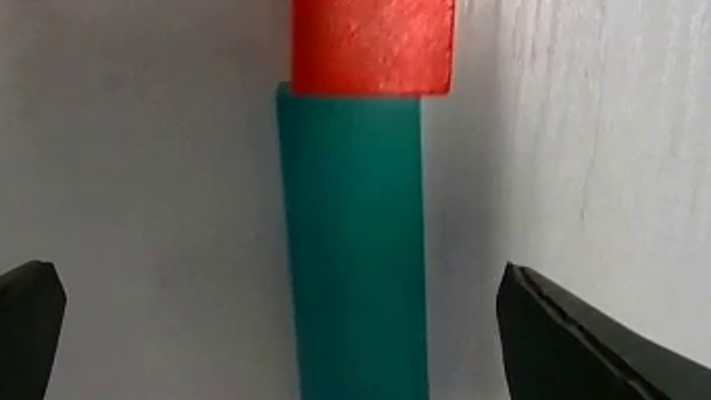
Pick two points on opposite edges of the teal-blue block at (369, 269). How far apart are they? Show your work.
True size ≈ 2.4 cm
Edges: (293, 273), (424, 267)
Apparent size = √((424 - 293)² + (273 - 267)²) = 131 px
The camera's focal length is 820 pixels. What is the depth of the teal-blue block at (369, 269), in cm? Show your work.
Distance from the camera = focal length × true size / apparent size = 820 × 2.4 / 131 = 15.0 cm
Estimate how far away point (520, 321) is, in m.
0.140
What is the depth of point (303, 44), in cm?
12.7
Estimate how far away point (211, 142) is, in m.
0.155
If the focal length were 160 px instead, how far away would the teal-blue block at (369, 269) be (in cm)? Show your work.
Distance from the camera = focal length × true size / apparent size = 160 × 2.4 / 131 = 2.9 cm
